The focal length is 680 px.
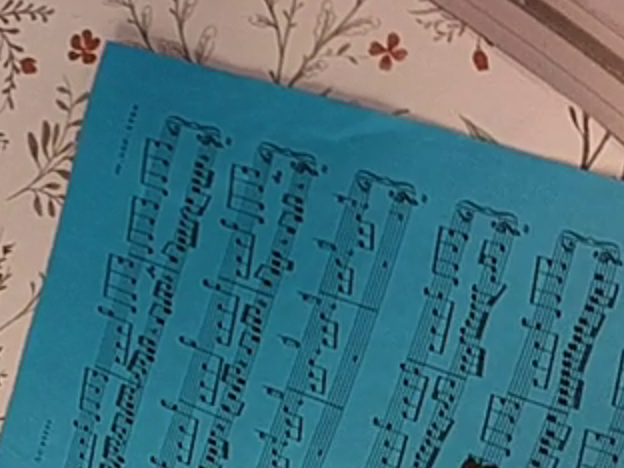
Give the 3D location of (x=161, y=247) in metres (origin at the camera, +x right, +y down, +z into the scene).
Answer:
(-0.061, 0.006, 0.272)

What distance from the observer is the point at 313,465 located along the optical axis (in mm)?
256

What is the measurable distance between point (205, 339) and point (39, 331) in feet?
0.26

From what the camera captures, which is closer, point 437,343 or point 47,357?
point 437,343

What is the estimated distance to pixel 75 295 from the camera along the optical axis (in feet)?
0.91

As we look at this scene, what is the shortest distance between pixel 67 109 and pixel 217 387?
0.14 metres

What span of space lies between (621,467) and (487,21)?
0.589ft

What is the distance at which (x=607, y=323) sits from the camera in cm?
23.4

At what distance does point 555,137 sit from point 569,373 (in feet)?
0.28

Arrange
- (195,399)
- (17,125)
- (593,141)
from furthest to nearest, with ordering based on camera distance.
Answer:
(17,125)
(195,399)
(593,141)

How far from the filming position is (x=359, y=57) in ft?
0.85

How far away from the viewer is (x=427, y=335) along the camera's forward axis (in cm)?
24.8

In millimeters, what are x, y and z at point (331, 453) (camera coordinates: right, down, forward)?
(9, 84, 254)

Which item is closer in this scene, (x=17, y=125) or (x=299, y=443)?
(x=299, y=443)

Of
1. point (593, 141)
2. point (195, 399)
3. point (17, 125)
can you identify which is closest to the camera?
point (593, 141)

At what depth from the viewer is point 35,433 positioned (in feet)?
0.92

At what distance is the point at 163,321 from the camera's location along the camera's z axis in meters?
0.27

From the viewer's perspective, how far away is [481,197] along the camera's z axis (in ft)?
0.81

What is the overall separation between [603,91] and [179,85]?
16.9 centimetres

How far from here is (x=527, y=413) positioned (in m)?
0.24

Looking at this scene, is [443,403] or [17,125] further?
[17,125]

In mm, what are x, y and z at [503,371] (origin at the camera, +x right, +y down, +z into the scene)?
(70, 50, 241)

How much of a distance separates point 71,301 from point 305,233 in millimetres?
106
